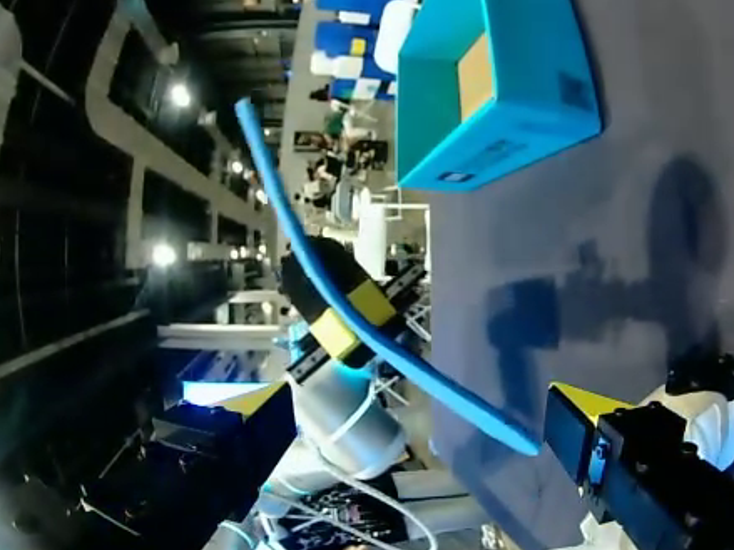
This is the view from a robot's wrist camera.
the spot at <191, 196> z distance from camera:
659.2 centimetres.
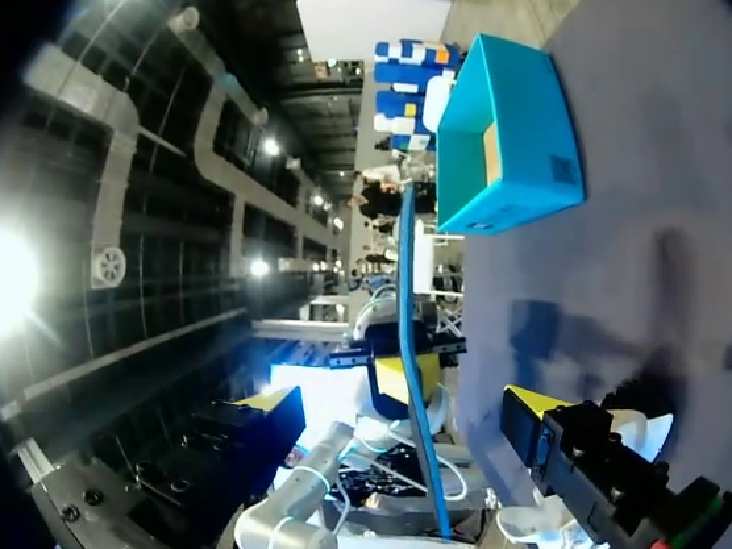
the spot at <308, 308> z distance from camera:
722.0 centimetres.
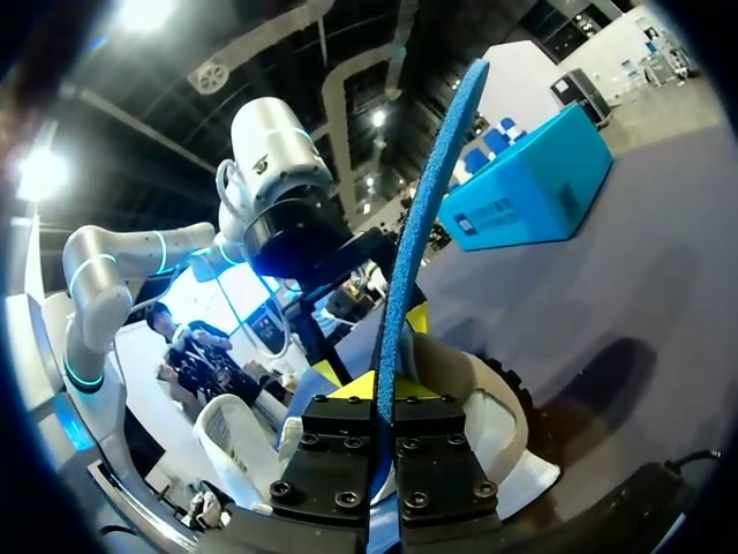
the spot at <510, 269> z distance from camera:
34.9 centimetres.
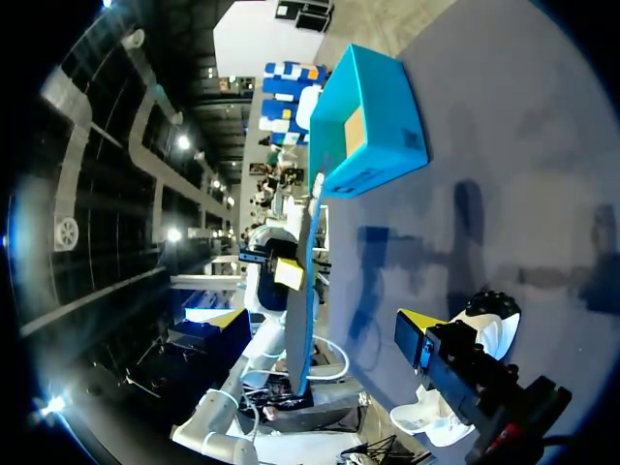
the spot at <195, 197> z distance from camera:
624.8 centimetres.
